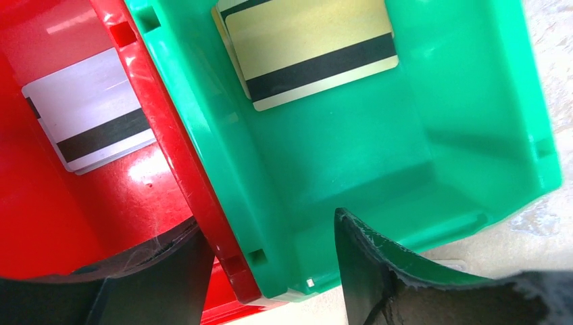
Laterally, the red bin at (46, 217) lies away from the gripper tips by 13 cm left.
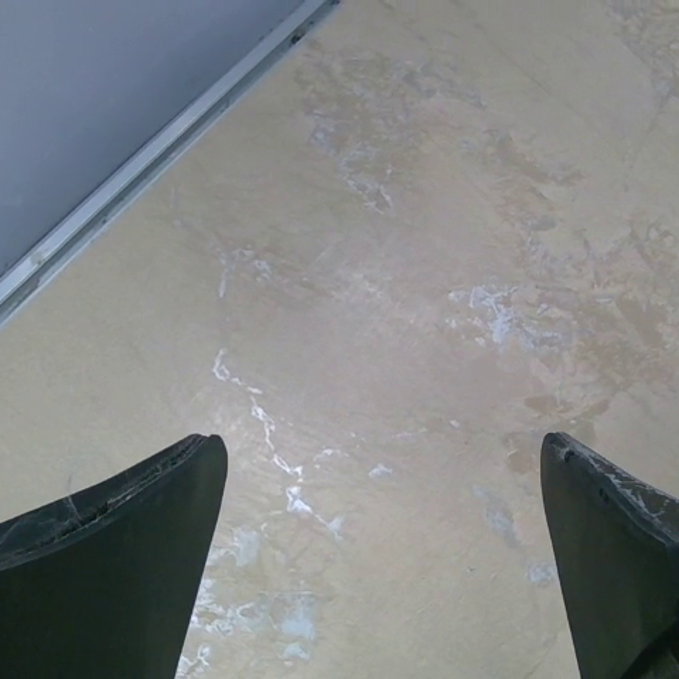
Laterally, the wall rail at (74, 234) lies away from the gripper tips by 20 cm left.
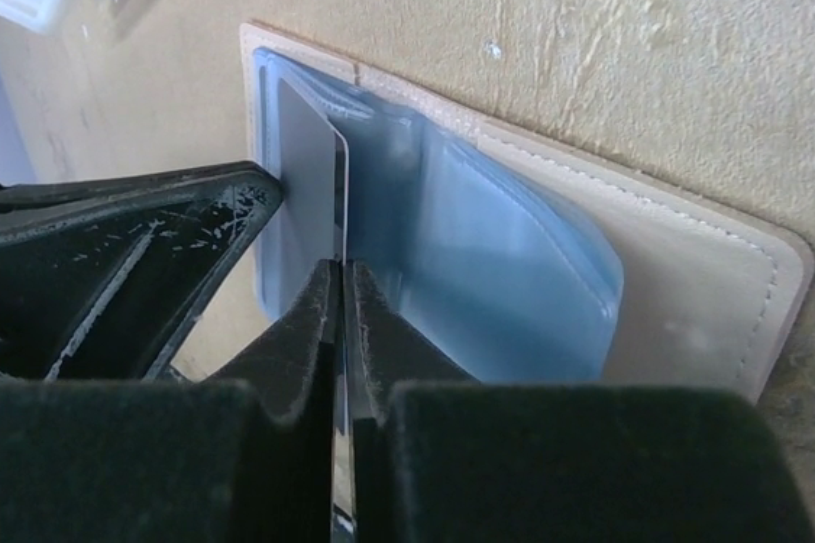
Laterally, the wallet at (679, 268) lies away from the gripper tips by 6 cm right.
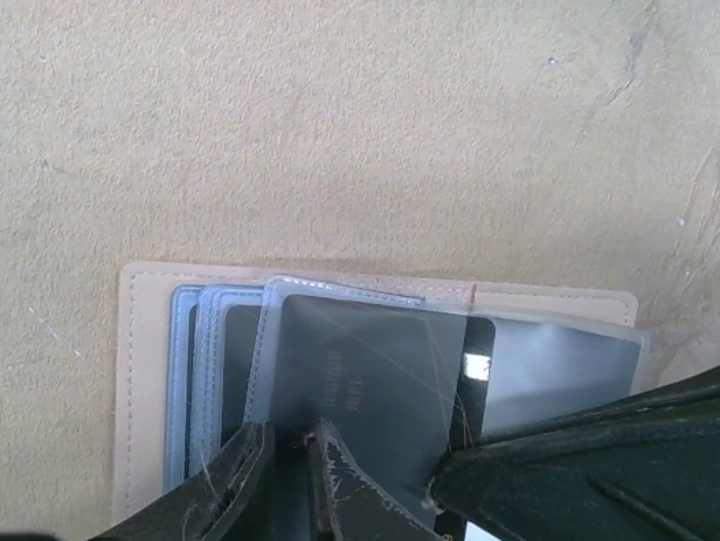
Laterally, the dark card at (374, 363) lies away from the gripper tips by 2 cm right.
